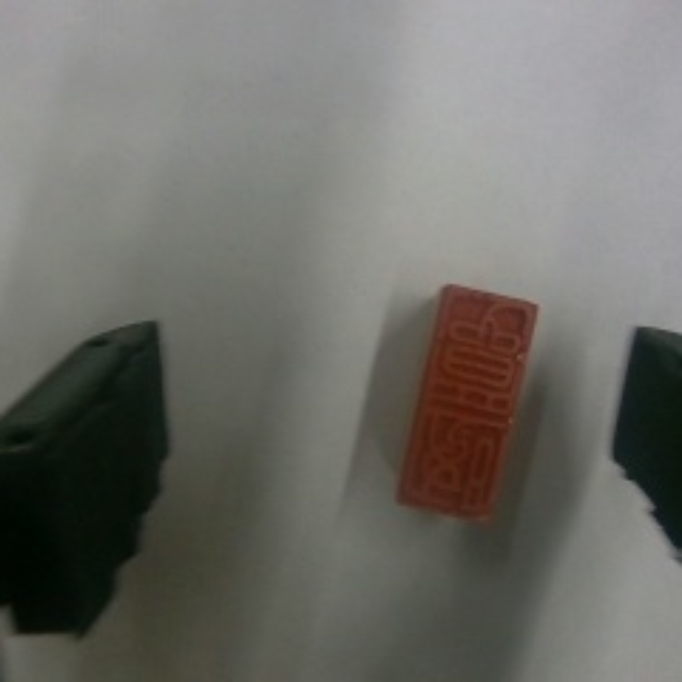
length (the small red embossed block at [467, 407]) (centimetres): 3
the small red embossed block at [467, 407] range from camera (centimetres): 10
